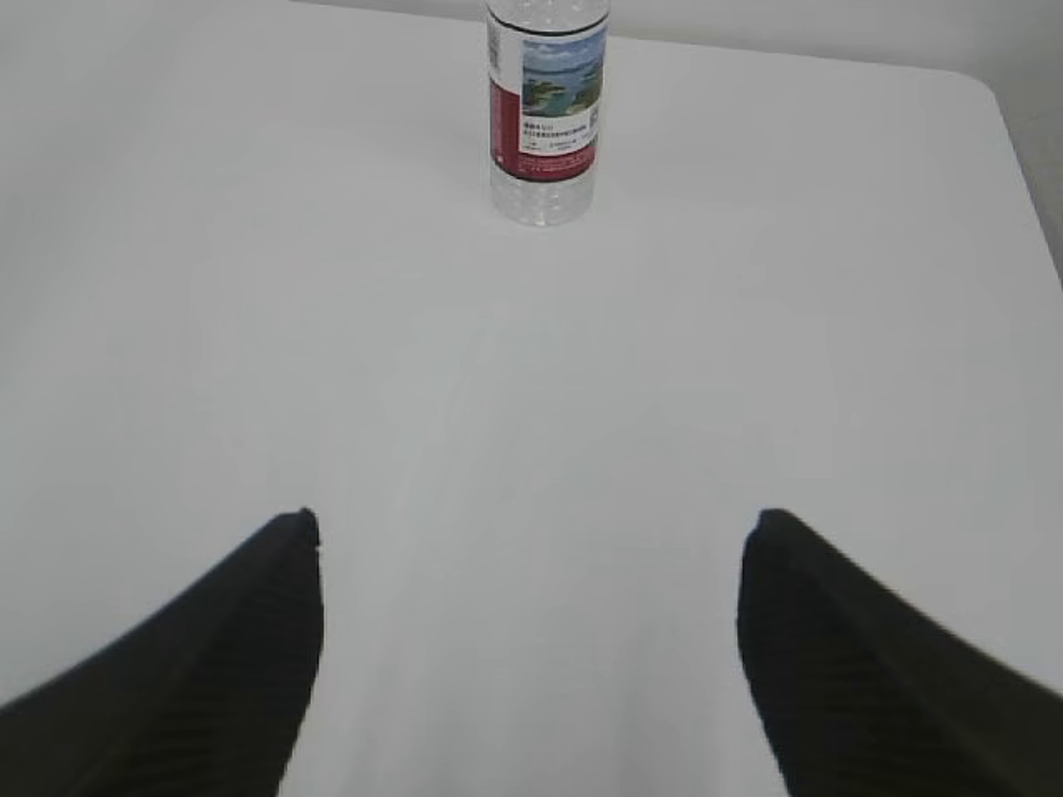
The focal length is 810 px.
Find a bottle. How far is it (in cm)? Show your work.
Position in the image: (543, 42)
Edge pixels: (490, 112), (598, 112)
Apparent size = 598 − 490 = 108 px
Real size ≈ 5.8 cm
Depth = focal length × real size / apparent size = 810 × 5.8 / 108 = 43.5 cm
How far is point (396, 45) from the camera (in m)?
0.61
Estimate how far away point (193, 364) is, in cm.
41.9
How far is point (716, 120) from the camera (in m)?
0.56
